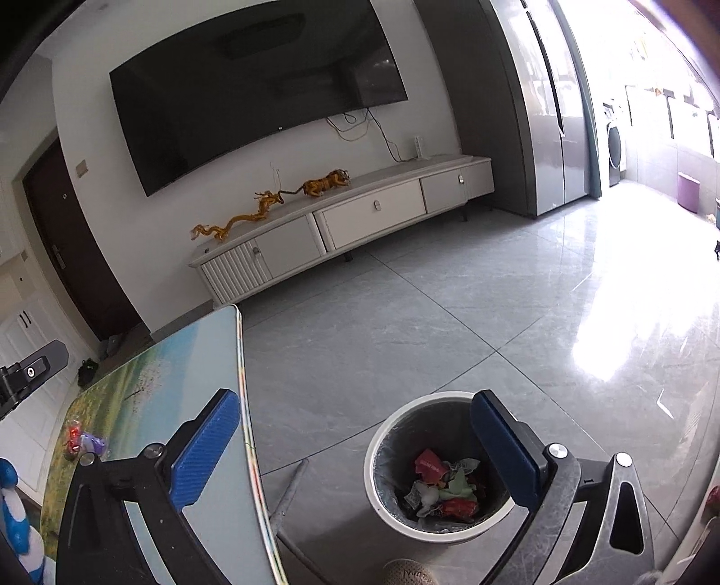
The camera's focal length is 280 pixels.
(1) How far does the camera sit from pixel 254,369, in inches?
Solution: Approx. 40.6 inches.
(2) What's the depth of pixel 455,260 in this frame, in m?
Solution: Approx. 1.261 metres.
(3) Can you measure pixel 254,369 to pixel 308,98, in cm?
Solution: Approx. 137.4 centimetres.
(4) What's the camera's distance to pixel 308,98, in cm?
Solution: Approx. 112.5 centimetres.
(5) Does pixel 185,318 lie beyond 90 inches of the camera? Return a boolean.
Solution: False
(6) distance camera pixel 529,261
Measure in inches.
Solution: Approx. 43.2 inches.
